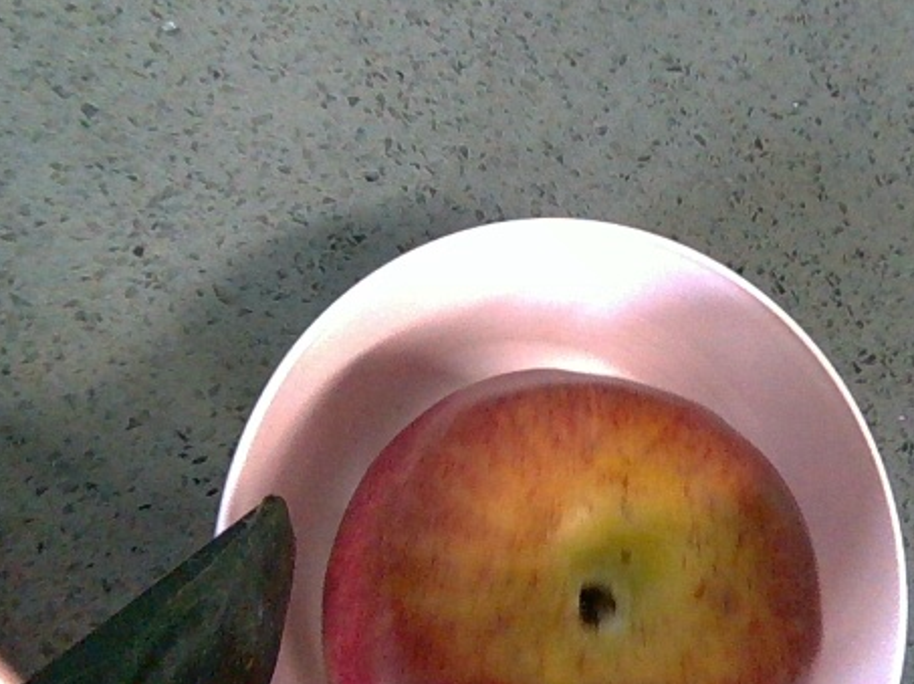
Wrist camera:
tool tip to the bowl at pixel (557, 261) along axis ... 0.055m.
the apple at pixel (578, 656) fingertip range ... 0.015m.
